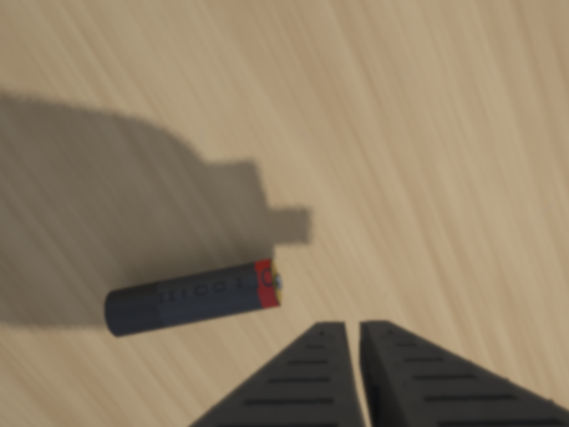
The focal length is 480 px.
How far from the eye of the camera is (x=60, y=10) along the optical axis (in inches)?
4.69

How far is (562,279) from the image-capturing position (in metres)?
0.147

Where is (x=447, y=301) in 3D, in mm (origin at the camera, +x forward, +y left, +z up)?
(151, -52, -28)

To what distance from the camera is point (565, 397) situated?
0.165m

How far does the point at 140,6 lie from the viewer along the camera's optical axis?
119 millimetres

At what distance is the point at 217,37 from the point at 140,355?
0.104 meters

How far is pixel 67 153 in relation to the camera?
13.3 centimetres

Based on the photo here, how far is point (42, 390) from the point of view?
0.541 feet

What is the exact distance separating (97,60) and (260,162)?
49 mm

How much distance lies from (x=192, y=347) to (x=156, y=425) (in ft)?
0.121

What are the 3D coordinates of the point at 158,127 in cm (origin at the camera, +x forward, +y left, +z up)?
(13.0, 3.4, 2.3)

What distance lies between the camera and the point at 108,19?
0.393 ft

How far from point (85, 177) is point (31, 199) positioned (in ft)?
0.058

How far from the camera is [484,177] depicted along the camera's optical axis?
0.442 feet
